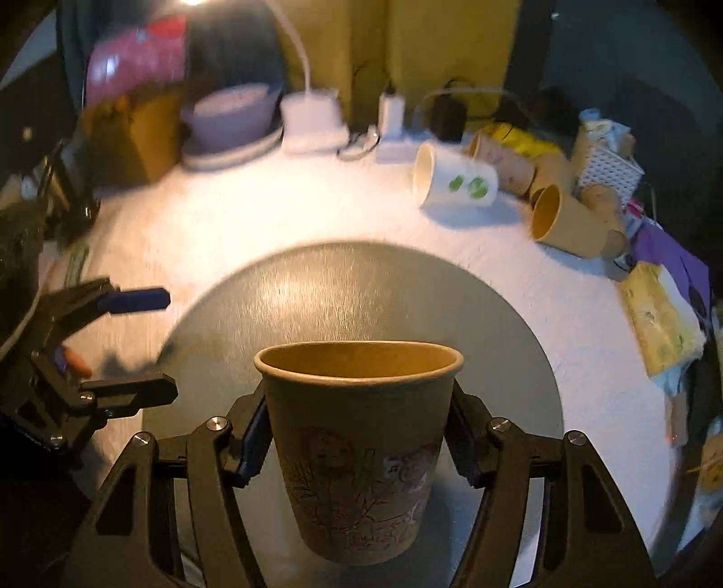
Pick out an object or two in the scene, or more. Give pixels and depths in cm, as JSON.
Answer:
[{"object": "pink drawing", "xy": [329, 451], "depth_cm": 6.7}, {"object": "round grey mat", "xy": [361, 289], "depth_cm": 21.9}]

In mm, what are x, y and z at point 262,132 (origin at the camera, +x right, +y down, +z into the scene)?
(-145, -250, 353)

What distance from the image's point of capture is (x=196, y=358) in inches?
7.15

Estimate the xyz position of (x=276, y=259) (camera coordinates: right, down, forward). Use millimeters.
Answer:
(-71, -33, 239)

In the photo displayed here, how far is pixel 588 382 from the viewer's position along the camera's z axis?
163 mm

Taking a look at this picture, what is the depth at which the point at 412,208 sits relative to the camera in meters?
0.287

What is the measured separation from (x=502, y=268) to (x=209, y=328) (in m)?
0.261

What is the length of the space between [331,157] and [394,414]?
1.215 ft

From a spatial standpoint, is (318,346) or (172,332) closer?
(318,346)

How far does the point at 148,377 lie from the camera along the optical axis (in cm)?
9.8

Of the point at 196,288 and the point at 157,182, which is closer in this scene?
the point at 196,288

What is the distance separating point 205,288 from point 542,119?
22.14 inches

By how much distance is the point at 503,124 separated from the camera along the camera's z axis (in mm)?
317

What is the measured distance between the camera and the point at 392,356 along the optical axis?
0.393 feet

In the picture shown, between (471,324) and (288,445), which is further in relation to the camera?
(471,324)

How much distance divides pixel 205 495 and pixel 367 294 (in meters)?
0.182

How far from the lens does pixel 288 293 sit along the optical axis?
21.7 centimetres

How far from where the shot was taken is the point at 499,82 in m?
0.275
